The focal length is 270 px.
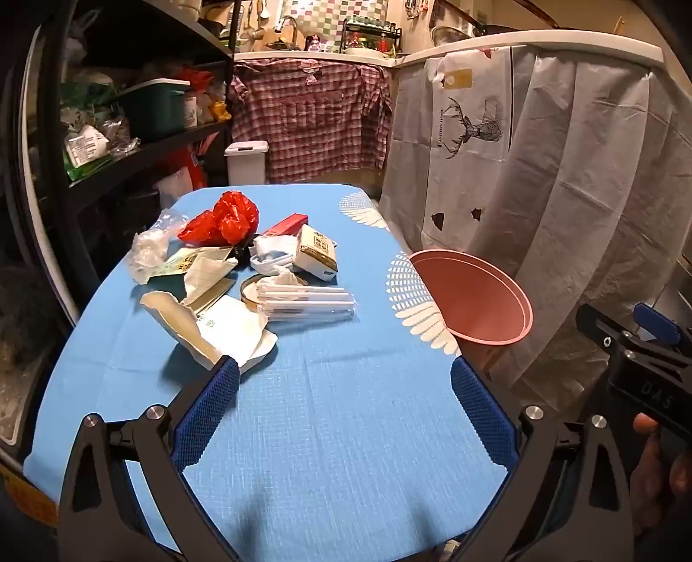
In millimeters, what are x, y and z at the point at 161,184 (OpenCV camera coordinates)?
(-521, -273, 580)

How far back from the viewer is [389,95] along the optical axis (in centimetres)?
111.0

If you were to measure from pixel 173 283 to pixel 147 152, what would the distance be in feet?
1.127

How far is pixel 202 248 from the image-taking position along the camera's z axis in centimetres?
35.3

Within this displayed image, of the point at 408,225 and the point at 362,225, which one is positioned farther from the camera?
the point at 408,225

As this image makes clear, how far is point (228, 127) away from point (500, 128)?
120.1 centimetres

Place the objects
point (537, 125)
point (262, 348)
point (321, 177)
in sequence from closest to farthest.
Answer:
point (262, 348) → point (537, 125) → point (321, 177)

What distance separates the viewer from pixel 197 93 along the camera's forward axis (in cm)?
68.2

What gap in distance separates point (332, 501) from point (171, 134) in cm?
85.3

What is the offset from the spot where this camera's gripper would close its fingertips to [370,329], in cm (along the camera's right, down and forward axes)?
(2.5, 1.6, 14.9)

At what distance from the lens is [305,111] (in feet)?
3.685

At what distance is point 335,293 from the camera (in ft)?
0.954

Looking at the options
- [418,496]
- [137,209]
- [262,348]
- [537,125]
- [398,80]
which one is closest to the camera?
[418,496]

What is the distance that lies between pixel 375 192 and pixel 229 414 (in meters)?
1.517

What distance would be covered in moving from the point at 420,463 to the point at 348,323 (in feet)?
0.529

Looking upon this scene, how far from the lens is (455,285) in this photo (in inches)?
21.15

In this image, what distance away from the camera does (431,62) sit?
0.666m

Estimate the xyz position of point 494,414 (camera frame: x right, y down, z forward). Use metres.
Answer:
(0.049, 0.044, 0.070)

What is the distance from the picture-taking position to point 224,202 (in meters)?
0.334

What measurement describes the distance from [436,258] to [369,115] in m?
1.047

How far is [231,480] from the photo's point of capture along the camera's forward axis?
0.452 feet

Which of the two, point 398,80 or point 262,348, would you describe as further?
point 398,80

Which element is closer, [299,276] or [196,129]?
[299,276]

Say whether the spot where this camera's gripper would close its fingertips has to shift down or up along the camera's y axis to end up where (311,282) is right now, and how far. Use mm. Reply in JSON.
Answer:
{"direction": "up", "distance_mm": 34}

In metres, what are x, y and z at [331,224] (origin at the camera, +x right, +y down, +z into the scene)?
(-0.028, -0.104, 0.478)

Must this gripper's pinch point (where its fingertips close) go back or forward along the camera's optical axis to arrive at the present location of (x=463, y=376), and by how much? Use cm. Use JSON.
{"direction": "back", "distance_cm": 3.3}

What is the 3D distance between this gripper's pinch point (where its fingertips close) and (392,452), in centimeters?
11.2
